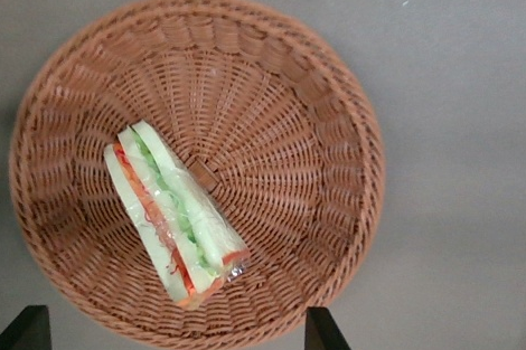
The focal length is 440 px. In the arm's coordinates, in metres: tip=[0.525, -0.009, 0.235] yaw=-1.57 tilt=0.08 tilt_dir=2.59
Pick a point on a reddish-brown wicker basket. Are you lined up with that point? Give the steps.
Reddish-brown wicker basket: pixel (321, 111)
Going straight down, the gripper lands at: (208, 175)
Gap right in the image ≈ 0.091 m
Gap up in the image ≈ 0.056 m
Image right, in the arm's axes = (cos(yaw), sin(yaw)) = (cos(-1.57), sin(-1.57)) = (0.001, -1.000)
Image up, in the arm's axes = (-sin(yaw), cos(yaw)) = (1.000, 0.001)
Move = gap right · image right + gap up · image up = 0.091 · (0.001, -1.000) + 0.056 · (1.000, 0.001) = (0.056, -0.091) m
New position = tip + move = (0.525, -0.009) + (0.056, -0.091) = (0.581, -0.100) m
Length of the move = √(0.056² + (-0.091)²) = 0.107 m
Lined up (within 0.02 m)? 0.107 ≥ 0.02, so no
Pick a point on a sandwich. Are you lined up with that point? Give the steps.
Sandwich: pixel (178, 216)
Going straight down, the gripper lands at: (208, 175)
Gap right in the image ≈ -0.018 m
Gap up in the image ≈ -0.011 m
Image right, in the arm's axes = (cos(yaw), sin(yaw)) = (cos(-1.57), sin(-1.57)) = (0.001, -1.000)
Image up, in the arm's axes = (-sin(yaw), cos(yaw)) = (1.000, 0.001)
Move = gap right · image right + gap up · image up = -0.018 · (0.001, -1.000) + (-0.011) · (1.000, 0.001) = (-0.011, 0.018) m
New position = tip + move = (0.525, -0.009) + (-0.011, 0.018) = (0.514, 0.009) m
Length of the move = √((-0.011)² + 0.018²) = 0.021 m
Lined up (within 0.02 m)? 0.021 ≥ 0.02, so no
